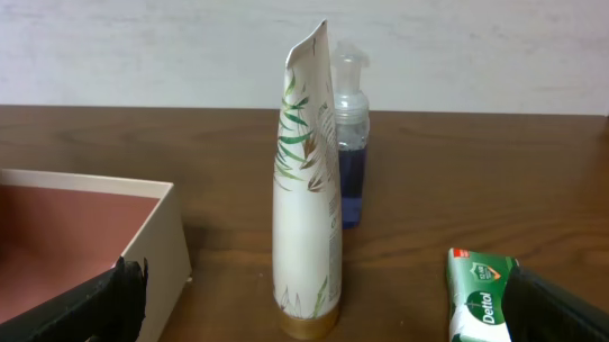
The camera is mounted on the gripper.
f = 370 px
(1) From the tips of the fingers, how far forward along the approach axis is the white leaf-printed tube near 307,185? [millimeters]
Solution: Around 104 millimeters.
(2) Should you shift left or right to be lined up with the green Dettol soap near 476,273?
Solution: Right.
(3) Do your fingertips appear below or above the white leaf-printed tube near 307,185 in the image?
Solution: Below.
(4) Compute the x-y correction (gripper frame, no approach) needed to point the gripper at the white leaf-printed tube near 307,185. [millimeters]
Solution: 9 millimeters to the left, 24 millimeters down.
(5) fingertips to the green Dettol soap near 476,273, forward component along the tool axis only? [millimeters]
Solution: Around 153 millimeters.
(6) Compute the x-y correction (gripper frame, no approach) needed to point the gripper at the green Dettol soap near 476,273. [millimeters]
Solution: 121 millimeters to the right, 130 millimeters down.
